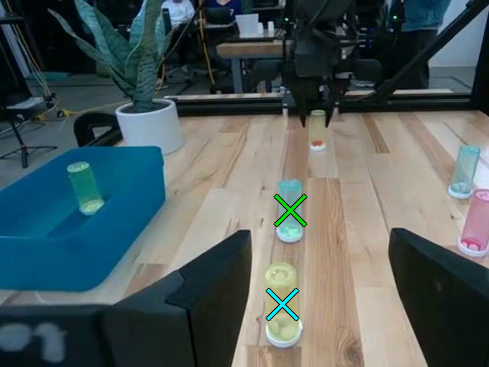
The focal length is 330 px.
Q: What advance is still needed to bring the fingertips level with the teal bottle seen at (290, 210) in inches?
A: 8.4
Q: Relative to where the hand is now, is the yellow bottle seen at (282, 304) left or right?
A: left
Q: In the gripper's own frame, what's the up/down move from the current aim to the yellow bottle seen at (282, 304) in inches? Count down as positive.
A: 3.8
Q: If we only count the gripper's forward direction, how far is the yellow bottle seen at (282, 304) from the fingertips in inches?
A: 3.5
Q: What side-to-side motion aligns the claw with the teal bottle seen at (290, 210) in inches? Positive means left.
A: 0.6
